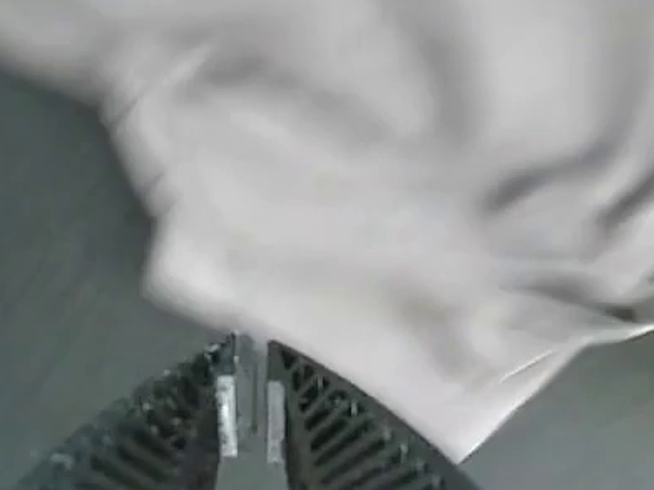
How far is the spot at <209, 141> from the spot at <582, 315>? No need to be exact. Use a full sentence. -> The actual distance between the spot at <209, 141> and the spot at <582, 315> is close to 112 mm.
Which of the spot at <209, 141> and the spot at <557, 438> is at the greater distance from the camera? Use a full sentence. -> Looking at the spot at <209, 141> and the spot at <557, 438>, the one further back is the spot at <557, 438>.
Ranking the spot at <514, 316> and the spot at <636, 24> by distance from the camera, which comes out farther? Use a full sentence. -> Between the spot at <514, 316> and the spot at <636, 24>, the object deeper in the scene is the spot at <514, 316>.
From this vantage point, how far off is the spot at <412, 268>? No need to be exact. Use a full sentence. -> In camera coordinates, the spot at <412, 268> has a depth of 202 mm.
